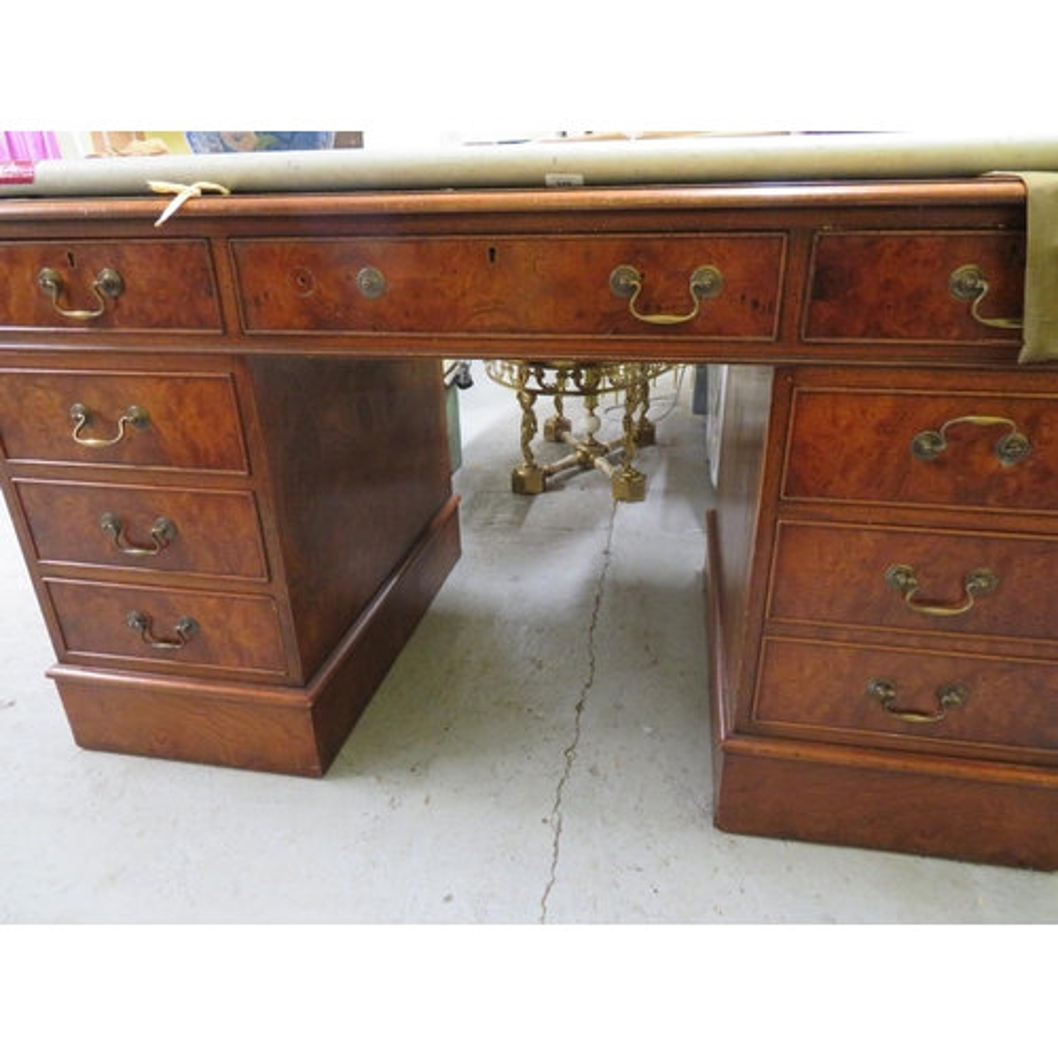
- If you measured the brass drawer handle located at <635, 286> with a tape, what would you get along its longest side? Spell it out.
- ten centimetres
- Let me know the length of the burr walnut drawer front located at <515, 286>. Spell it out.
- fifty-two centimetres
- Give an estimate of the distance between the burr walnut drawer front located at <515, 286> and the brass drawer handle located at <635, 286>. Spell it out.
- twelve centimetres
- Which is the more distant of the burr walnut drawer front located at <515, 286> and the plinth base of desk located at <261, 707>?
- the plinth base of desk
